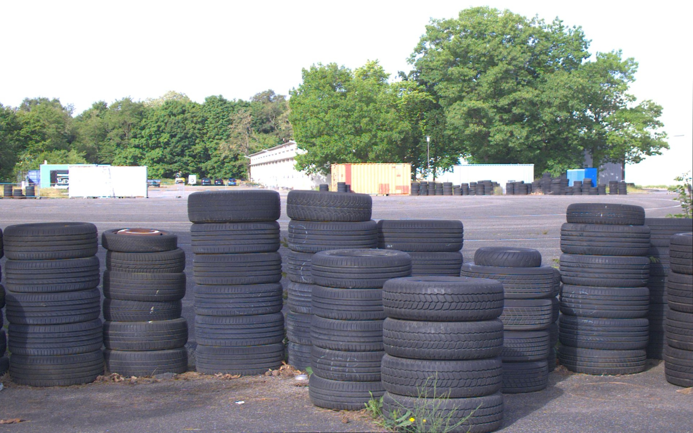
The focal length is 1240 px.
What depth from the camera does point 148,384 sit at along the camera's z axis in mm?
8594

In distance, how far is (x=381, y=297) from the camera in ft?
24.2

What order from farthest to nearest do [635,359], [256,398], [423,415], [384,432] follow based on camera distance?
[635,359] → [256,398] → [384,432] → [423,415]

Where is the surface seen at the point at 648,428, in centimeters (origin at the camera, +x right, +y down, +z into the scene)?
(177, 125, 719)

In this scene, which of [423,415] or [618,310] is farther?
[618,310]

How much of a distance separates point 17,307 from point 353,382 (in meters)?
2.57

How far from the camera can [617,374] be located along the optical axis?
28.6 ft

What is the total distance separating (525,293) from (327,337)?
1382 mm

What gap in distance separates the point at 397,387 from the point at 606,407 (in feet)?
5.95

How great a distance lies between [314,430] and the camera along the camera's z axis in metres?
7.14

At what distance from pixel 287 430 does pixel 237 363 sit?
68.1 inches

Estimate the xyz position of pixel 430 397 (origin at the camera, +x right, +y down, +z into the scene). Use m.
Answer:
(0.46, 0.98, 6.56)

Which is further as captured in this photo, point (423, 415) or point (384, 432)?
point (384, 432)

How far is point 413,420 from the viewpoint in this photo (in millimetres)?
6595

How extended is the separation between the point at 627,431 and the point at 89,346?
12.1 ft

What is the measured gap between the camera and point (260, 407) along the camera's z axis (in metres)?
7.84

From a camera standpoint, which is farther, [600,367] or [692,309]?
[600,367]

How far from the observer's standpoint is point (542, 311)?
8.02m

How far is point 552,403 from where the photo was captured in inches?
312

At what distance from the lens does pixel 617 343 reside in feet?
28.5

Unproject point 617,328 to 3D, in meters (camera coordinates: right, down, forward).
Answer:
(1.91, 0.81, 8.65)

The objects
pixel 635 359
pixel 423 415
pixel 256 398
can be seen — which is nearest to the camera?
pixel 423 415

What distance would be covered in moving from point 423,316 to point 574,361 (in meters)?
2.61
